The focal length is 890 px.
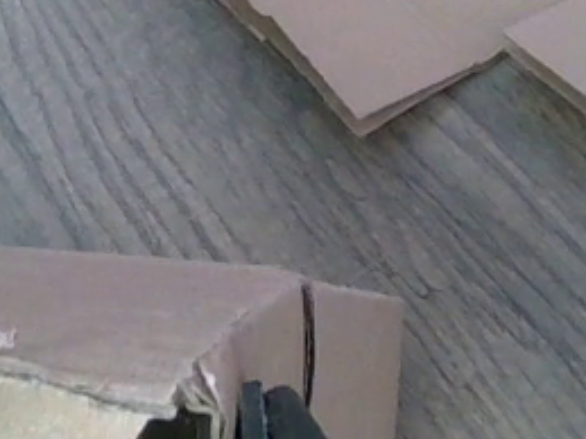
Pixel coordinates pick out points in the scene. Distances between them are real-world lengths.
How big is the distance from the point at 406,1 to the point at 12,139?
0.182m

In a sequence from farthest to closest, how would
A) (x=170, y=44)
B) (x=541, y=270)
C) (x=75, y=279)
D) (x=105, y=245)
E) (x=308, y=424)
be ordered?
(x=170, y=44) → (x=105, y=245) → (x=541, y=270) → (x=75, y=279) → (x=308, y=424)

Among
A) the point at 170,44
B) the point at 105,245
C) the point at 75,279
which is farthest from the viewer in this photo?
the point at 170,44

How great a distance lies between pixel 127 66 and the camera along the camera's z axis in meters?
0.388

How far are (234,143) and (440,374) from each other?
0.400 ft

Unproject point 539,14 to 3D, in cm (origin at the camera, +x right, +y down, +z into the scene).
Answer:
(9.6, -8.1, 34.8)

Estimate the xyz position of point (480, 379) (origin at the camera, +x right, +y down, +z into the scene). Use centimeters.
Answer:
(6.2, 5.3, 31.1)

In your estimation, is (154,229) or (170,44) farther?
(170,44)

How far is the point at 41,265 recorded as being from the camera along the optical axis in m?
0.121

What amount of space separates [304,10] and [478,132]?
3.34 inches

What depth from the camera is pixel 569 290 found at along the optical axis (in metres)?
0.319

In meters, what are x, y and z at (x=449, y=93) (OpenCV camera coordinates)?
(0.062, -0.051, 0.358)

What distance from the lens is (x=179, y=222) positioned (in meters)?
0.352

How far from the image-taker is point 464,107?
35.4 centimetres

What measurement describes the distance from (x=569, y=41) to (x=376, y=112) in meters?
0.077

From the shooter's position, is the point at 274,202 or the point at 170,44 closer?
the point at 274,202

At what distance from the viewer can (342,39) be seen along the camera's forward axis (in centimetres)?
35.3

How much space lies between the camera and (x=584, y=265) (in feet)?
1.055

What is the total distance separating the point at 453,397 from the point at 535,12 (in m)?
0.159

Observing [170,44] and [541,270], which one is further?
[170,44]

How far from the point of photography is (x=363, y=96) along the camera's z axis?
337 millimetres

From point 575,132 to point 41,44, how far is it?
23.7cm

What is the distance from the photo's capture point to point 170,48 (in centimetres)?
38.8
